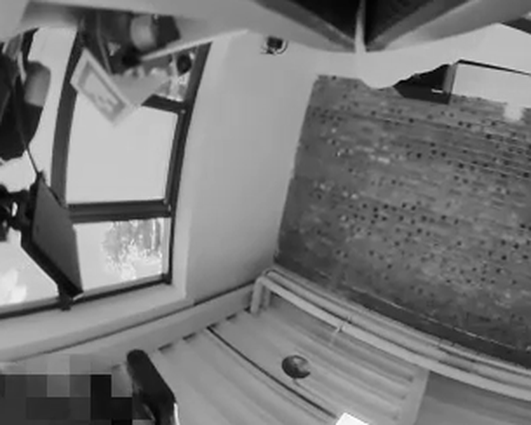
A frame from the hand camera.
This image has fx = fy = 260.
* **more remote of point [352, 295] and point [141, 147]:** point [352, 295]
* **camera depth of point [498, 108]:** 1.33 m
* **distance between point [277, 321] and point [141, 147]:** 1.96 m
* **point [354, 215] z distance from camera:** 2.32 m
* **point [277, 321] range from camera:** 2.65 m
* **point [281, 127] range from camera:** 2.48 m
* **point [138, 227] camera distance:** 2.22 m
